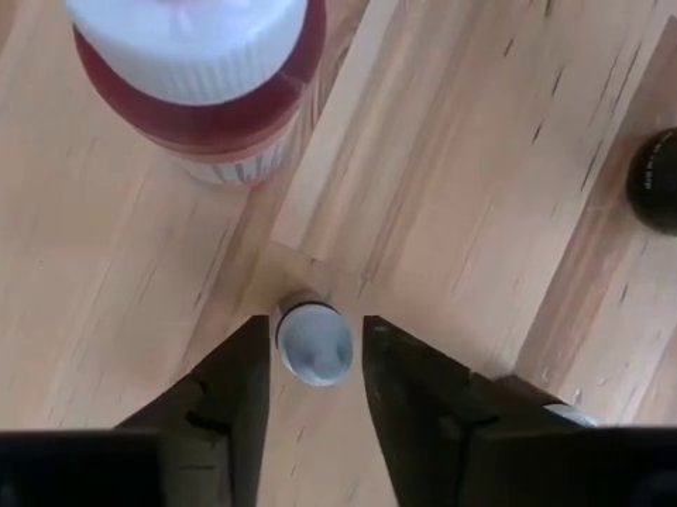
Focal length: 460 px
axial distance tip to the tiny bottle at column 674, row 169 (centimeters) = 3.2
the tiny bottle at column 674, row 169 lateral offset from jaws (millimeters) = right: 101
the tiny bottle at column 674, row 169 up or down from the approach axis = up
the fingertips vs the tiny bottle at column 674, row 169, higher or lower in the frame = lower
